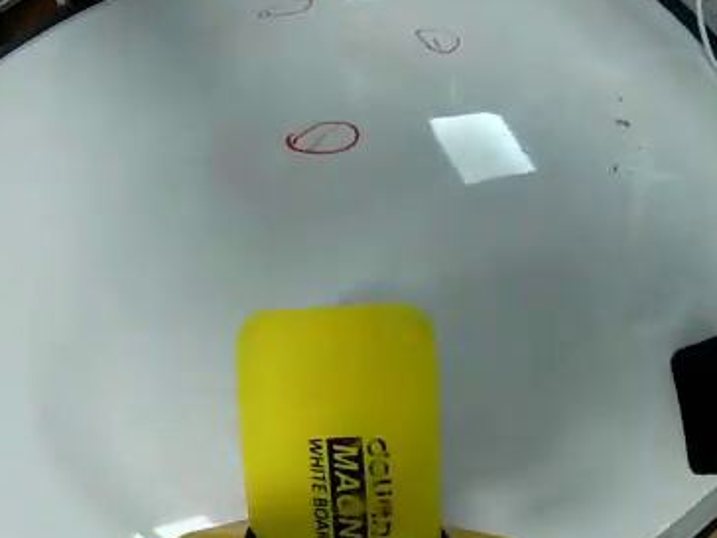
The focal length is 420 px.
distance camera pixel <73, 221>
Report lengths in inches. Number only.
7.9
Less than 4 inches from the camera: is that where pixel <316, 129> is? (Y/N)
N
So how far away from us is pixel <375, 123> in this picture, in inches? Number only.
9.0
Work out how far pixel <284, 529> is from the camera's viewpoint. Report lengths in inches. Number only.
3.1
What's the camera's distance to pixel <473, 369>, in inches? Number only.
6.8
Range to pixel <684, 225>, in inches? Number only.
8.5
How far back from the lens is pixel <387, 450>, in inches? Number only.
3.4
